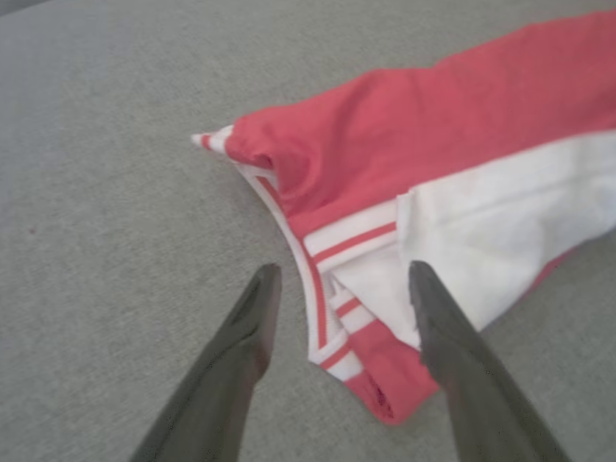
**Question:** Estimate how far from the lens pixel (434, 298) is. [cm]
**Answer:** 8.5 cm

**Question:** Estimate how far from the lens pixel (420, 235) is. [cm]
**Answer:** 13.7 cm

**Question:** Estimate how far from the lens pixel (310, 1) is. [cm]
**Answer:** 25.7 cm

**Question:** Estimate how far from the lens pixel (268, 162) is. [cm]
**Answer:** 14.5 cm

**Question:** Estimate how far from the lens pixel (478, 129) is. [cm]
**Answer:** 16.4 cm

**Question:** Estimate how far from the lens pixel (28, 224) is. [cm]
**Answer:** 17.0 cm

